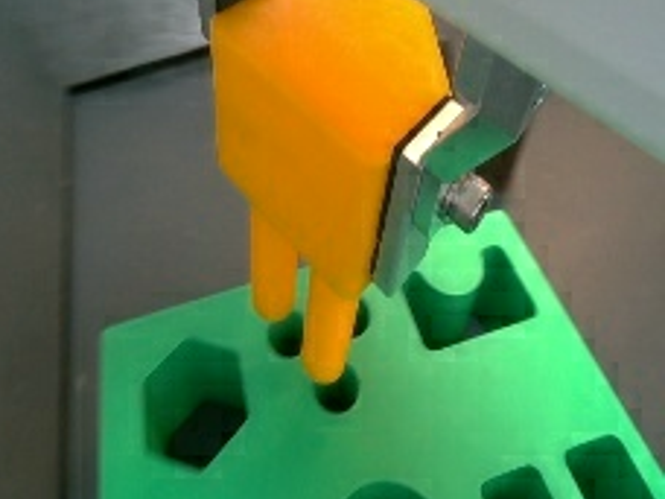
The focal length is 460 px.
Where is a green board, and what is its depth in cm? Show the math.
Position in the image: (468, 421)
Edge pixels: (103, 427), (631, 427)
Span in pixels = 631 − 103 = 528 px
Physical span ≈ 23.6 cm
Depth = focal length × physical span / span in pixels = 460 × 23.6 / 528 = 20.6 cm
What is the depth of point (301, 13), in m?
0.14
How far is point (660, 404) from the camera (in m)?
0.25
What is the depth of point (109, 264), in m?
0.33
